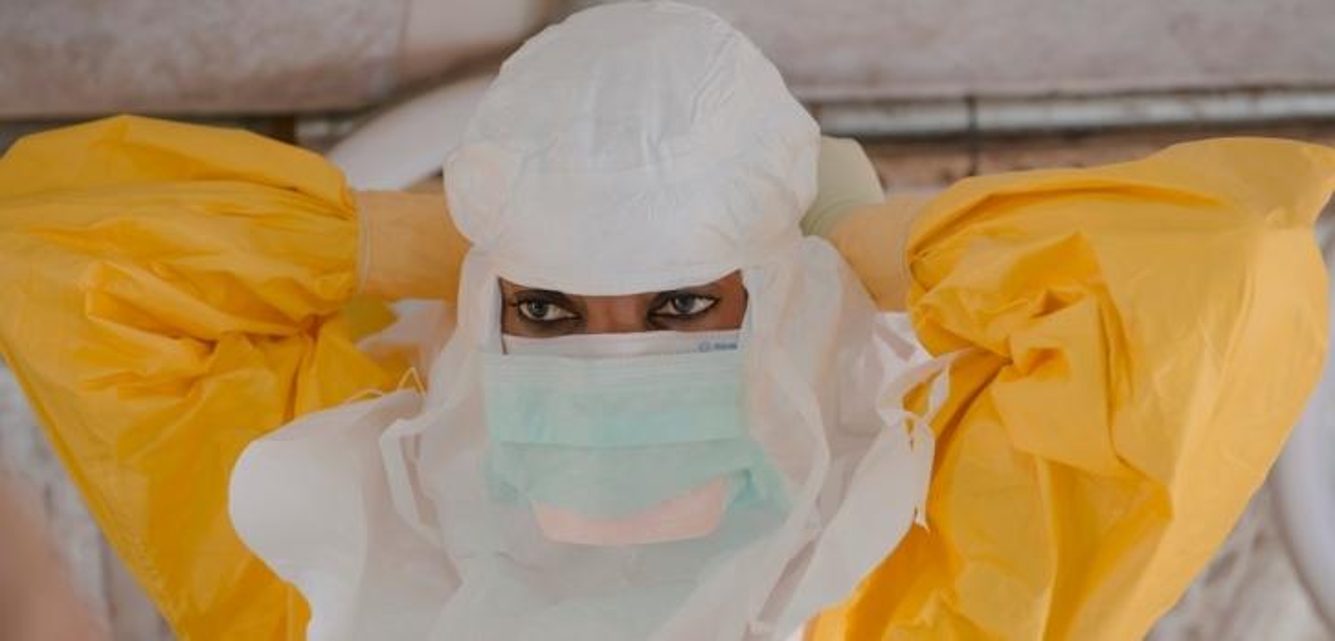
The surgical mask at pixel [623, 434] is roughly 0.5 ft across.
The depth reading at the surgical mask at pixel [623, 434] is 4.8 ft.
